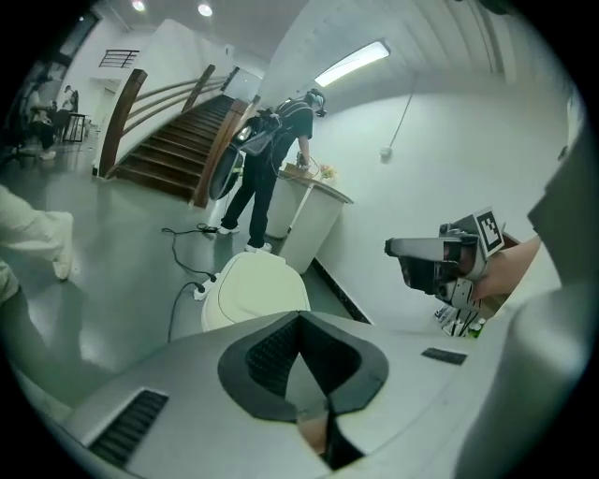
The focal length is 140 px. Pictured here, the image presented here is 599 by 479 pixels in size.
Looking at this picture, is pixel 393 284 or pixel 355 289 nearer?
pixel 393 284

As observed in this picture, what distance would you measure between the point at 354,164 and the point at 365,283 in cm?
123.1

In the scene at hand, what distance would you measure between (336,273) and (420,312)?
756 mm

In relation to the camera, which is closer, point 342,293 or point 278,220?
point 342,293

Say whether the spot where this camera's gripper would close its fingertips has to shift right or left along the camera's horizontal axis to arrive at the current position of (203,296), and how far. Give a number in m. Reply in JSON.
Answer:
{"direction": "left", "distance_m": 0.492}

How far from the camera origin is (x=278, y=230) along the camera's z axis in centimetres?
172.1

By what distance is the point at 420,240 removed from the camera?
0.156 metres

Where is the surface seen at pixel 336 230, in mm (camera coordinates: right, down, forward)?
(366, -85, 1414)

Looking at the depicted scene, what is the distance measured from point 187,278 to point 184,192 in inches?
55.92

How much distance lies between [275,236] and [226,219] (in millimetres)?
639

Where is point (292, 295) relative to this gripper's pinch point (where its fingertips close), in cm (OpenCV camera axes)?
(-2.8, 8.7, 22.6)

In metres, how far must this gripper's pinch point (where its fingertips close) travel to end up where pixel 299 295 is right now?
0.256

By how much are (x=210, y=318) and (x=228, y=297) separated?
54 mm

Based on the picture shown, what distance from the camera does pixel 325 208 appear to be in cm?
105.1

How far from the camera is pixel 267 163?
1.001 meters

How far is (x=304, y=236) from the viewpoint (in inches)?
44.47

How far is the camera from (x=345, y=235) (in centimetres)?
130.2

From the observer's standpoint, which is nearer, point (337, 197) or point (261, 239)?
point (337, 197)

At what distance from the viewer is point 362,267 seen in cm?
108.7

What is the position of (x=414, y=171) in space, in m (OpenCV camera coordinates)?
(0.886, -0.526, 0.867)

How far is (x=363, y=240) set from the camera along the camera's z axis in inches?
44.70

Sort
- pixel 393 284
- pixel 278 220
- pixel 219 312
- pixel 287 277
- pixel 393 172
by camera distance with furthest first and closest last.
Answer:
pixel 278 220, pixel 393 172, pixel 393 284, pixel 287 277, pixel 219 312

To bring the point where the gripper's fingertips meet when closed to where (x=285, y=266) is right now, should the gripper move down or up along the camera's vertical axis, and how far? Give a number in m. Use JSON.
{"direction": "down", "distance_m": 0.035}

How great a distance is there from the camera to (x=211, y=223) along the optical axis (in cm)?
131.3

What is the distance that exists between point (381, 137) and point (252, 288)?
1709 mm

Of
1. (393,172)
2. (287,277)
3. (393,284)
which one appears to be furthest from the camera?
(393,172)

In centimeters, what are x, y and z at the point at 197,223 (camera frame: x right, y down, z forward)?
(-98.0, -15.1, 117.5)
